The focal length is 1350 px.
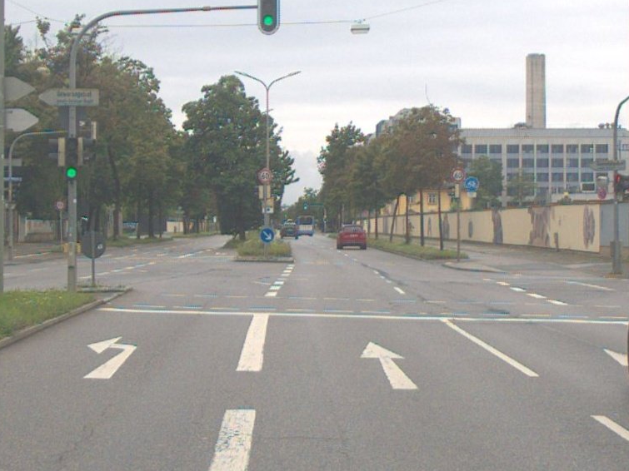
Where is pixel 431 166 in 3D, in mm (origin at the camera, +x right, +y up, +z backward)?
(5555, 3121, -64164)

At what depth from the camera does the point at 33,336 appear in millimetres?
17788

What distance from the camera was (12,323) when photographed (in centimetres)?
1683

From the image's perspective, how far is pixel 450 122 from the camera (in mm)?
63909

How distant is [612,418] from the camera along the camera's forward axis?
11.0m

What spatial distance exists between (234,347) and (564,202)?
162ft

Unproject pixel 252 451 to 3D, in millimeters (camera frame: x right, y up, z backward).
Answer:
(-424, -1397, -9120)

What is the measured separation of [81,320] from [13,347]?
4.74 meters

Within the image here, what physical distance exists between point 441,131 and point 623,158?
57.2 ft

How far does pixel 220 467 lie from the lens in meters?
8.41

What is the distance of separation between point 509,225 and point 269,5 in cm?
5418

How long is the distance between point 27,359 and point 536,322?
9772mm

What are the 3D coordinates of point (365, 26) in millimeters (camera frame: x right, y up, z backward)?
(1897, 7512, -50656)

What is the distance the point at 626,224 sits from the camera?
53202mm

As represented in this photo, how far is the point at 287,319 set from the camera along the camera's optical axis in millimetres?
21696

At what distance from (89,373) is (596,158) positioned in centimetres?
3393

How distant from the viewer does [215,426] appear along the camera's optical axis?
10.1 metres

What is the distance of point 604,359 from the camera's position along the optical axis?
16.1 m
